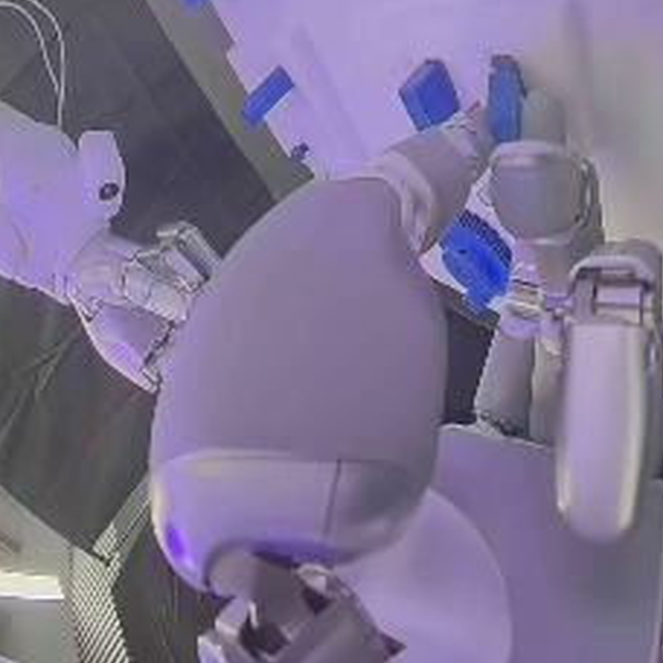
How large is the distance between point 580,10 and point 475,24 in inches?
1.49

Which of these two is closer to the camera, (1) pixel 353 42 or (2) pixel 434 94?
(2) pixel 434 94

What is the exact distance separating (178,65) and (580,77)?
1.186 meters

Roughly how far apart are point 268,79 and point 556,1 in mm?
206

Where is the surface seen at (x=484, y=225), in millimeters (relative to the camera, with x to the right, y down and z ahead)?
(86, -47, 209)

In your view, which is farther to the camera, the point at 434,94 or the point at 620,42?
the point at 434,94

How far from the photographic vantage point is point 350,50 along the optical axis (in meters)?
0.190

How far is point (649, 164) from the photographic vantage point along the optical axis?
0.094 meters

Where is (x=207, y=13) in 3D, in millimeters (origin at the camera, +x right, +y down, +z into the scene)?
(-143, -245, 352)

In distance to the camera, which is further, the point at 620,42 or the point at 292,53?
the point at 292,53

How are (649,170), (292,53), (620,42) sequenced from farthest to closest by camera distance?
(292,53)
(649,170)
(620,42)

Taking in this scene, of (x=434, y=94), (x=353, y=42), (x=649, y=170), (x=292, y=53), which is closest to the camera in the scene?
(x=649, y=170)

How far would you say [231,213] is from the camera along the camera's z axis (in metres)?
1.306

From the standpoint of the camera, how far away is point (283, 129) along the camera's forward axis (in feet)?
1.114

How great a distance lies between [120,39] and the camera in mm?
893

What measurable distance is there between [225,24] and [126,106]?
0.807 meters

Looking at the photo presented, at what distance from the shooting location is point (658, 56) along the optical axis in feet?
0.223

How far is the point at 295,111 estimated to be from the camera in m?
0.286

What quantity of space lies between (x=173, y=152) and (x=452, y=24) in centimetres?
115.6

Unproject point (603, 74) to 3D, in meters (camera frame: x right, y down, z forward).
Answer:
(0.079, -0.060, 0.086)

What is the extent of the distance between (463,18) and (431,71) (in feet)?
0.075

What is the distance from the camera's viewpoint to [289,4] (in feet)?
0.675

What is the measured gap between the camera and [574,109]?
0.099 metres
